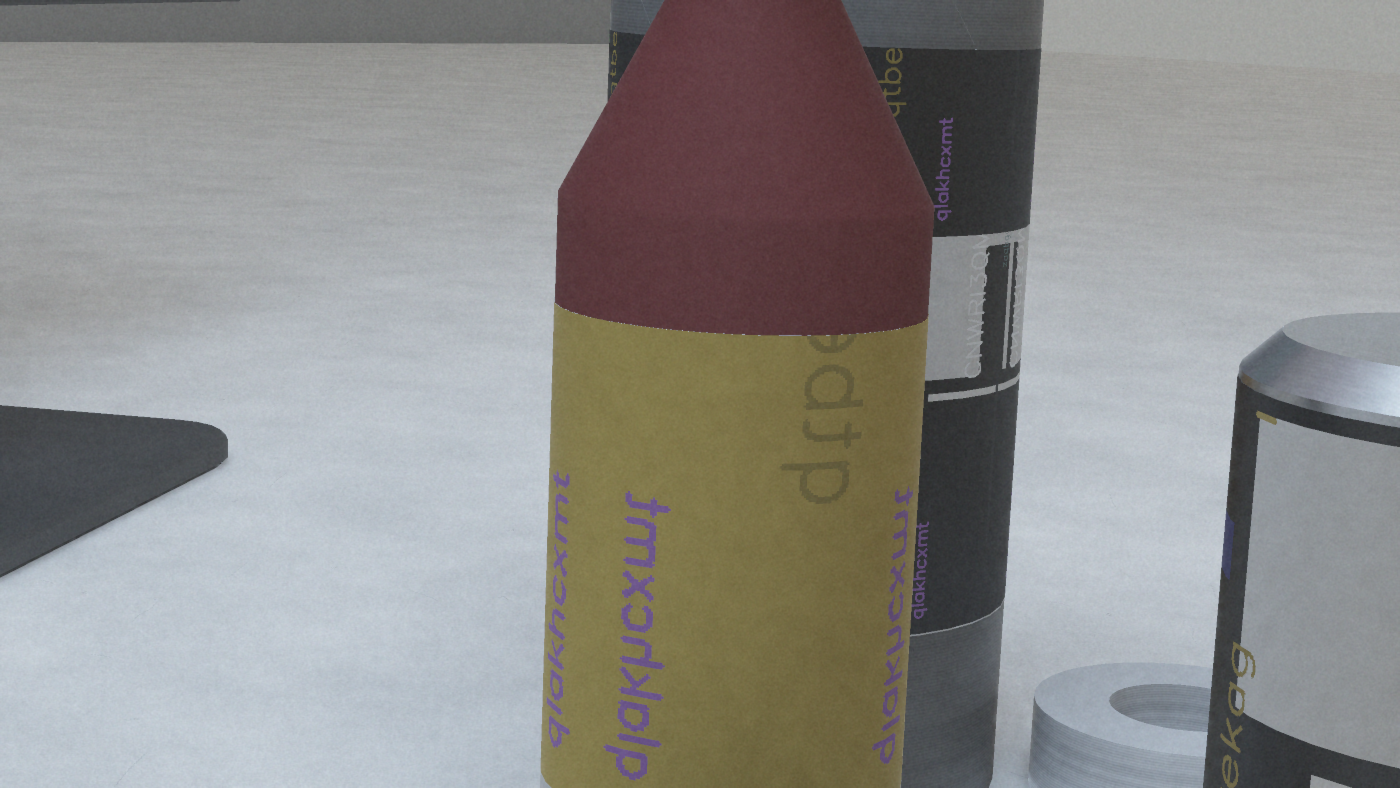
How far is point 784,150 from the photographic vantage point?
36.9 centimetres

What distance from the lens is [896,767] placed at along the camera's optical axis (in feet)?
1.32

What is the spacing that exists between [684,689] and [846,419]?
5.2cm

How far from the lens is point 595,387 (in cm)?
38.0

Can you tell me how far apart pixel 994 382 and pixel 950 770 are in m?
0.08

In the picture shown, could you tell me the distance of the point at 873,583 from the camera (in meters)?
0.39

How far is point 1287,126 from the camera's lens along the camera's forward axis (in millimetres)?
2926

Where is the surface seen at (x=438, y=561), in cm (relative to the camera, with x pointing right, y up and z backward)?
(-7.4, -4.7, -65.6)

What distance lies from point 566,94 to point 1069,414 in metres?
2.12

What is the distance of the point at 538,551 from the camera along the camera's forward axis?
0.67m

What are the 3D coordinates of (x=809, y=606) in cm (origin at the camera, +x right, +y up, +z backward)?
(1.8, -3.5, -37.9)

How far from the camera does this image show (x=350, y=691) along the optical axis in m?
0.54

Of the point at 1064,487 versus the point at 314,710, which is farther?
the point at 1064,487

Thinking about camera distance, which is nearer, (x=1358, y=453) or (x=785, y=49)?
(x=1358, y=453)

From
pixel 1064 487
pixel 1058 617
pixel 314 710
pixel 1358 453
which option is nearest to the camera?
pixel 1358 453

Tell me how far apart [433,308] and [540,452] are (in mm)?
333

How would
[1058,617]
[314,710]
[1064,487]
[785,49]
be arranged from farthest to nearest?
1. [1064,487]
2. [1058,617]
3. [314,710]
4. [785,49]

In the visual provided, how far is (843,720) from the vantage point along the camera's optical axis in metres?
0.39

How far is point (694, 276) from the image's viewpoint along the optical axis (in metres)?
0.37

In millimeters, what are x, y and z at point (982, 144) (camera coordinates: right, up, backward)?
(54, 48, -447)

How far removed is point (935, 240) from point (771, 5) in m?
0.08

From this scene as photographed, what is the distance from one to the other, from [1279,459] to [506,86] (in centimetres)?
292.6

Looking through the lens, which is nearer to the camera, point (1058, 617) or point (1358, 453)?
point (1358, 453)
